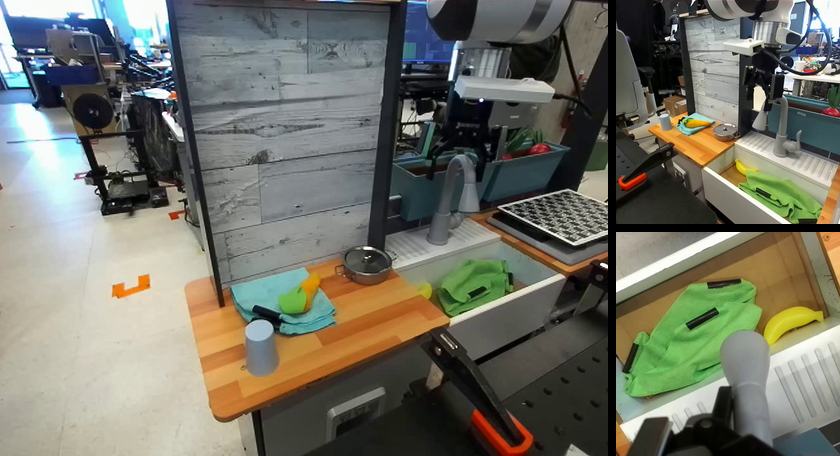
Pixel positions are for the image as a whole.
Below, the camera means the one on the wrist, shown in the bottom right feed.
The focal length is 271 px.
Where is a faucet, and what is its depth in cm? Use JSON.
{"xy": [747, 361], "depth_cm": 18.5}
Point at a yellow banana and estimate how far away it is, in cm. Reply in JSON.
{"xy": [790, 322], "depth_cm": 40.3}
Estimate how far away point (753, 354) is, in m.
0.191
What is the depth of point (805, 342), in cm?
33.9
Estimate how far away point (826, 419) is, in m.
0.364
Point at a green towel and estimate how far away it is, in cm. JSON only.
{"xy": [703, 335], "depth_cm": 40.1}
